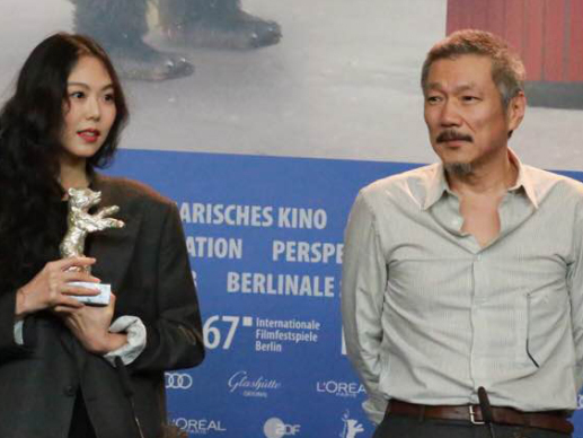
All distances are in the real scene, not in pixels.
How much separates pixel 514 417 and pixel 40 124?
1.34 metres

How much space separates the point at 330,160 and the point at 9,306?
4443 mm

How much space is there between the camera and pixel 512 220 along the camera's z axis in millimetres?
6646

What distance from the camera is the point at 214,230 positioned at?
1051 centimetres

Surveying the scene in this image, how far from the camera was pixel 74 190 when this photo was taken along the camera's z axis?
620cm

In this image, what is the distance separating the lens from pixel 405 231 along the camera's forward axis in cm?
674

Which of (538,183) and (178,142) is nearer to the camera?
(538,183)

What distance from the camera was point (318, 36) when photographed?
10.6 metres

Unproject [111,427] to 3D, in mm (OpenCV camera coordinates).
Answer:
(-416, 480, 6137)

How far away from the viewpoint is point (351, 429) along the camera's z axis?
1043 centimetres

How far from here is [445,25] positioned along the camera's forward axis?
35.0 feet

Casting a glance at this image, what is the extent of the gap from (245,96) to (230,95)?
0.06m

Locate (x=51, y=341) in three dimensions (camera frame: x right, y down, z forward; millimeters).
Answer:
(-566, 288, 6268)

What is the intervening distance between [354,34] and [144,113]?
2.92 ft

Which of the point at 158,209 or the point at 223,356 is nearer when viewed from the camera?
the point at 158,209

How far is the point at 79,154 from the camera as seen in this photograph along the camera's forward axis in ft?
21.3

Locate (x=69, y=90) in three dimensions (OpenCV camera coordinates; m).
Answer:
(-0.54, -0.31, 6.48)

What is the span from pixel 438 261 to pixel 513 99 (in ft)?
1.67

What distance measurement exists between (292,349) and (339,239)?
474mm

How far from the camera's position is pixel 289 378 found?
1045 cm
